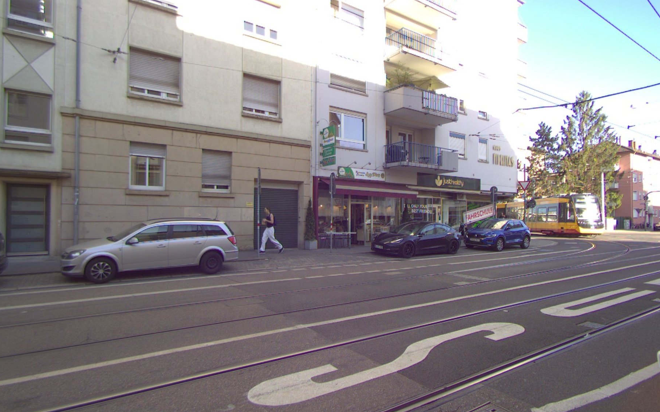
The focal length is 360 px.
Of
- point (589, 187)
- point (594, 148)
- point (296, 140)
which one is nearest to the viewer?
point (296, 140)

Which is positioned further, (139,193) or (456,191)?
(456,191)

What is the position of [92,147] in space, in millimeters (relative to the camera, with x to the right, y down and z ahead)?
(-7901, -1883, 11913)

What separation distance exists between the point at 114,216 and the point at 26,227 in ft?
8.10

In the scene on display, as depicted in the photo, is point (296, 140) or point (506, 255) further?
point (296, 140)

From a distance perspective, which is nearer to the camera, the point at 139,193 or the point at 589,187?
the point at 139,193

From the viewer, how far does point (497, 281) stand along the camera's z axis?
817 cm

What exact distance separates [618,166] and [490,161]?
1962 inches

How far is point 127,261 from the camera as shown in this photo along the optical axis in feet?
29.6

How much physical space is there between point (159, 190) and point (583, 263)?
567 inches

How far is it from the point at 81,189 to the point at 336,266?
869cm

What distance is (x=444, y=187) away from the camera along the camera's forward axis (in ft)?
72.6

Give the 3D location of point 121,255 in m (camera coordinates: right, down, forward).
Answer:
(-5.23, 1.19, 8.97)

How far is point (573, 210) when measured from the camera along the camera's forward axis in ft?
99.8

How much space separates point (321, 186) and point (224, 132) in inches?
209

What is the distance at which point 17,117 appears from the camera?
44.3 feet

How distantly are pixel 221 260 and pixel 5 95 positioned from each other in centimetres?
970

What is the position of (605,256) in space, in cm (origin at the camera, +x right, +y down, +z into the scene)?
(996, 178, 1311)

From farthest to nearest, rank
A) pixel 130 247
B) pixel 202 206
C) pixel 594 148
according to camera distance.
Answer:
pixel 594 148
pixel 202 206
pixel 130 247

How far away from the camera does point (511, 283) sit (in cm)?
783

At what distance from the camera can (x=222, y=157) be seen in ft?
47.7

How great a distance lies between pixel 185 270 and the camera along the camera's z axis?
10.2 metres

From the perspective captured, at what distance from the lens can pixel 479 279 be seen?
8429mm
